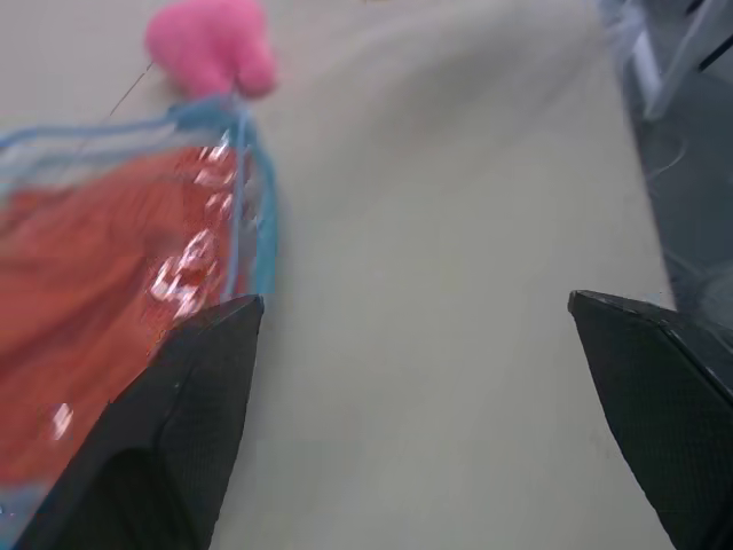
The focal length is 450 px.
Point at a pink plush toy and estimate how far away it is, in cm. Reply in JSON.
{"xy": [210, 45], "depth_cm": 34.5}
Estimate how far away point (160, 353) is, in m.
0.07
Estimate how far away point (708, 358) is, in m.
0.06
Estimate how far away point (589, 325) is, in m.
0.09
